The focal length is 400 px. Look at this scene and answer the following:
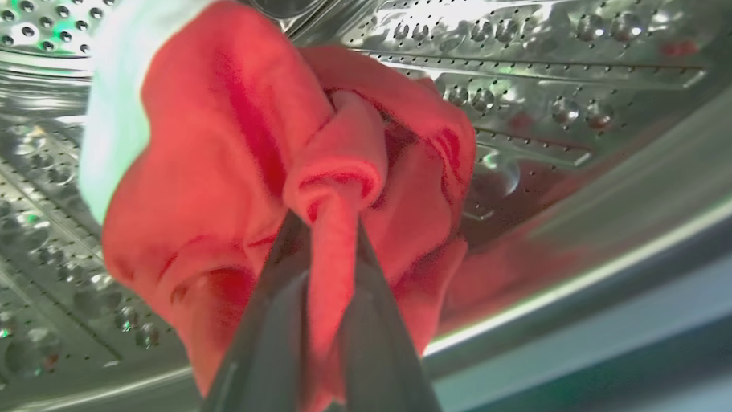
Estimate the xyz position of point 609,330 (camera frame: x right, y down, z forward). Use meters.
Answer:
(0.072, 0.037, 0.126)

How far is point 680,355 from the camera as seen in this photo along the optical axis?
0.11 meters

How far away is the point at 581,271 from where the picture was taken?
132mm

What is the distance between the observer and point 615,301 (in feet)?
0.41

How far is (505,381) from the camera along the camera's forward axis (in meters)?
0.14

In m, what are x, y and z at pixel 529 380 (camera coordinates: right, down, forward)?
(0.051, 0.055, 0.134)

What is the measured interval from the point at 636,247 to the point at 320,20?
1.083 ft

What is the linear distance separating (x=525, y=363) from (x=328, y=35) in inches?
12.81

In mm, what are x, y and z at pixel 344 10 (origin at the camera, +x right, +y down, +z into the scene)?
(-20, -184, 365)

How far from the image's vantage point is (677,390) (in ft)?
0.37

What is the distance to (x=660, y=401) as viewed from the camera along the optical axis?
0.375 feet

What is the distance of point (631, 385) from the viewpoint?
121 mm

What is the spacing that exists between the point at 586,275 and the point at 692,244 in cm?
2.8

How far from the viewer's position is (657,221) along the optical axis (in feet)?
0.41

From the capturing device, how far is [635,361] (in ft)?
0.40
